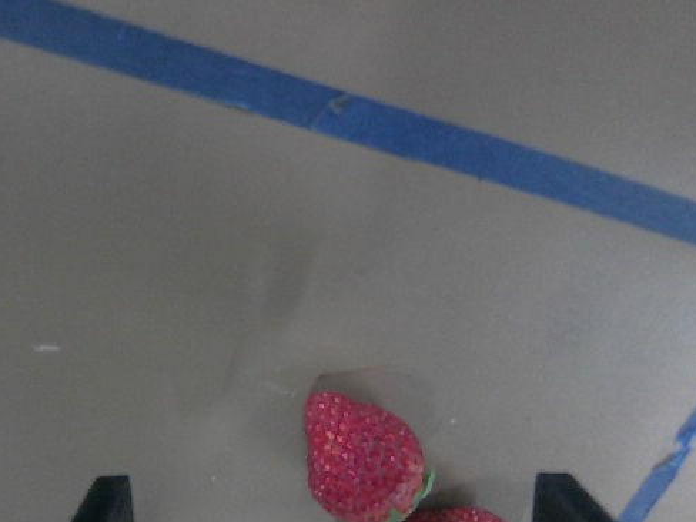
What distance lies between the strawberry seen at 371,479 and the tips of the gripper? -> roughly 1.0cm
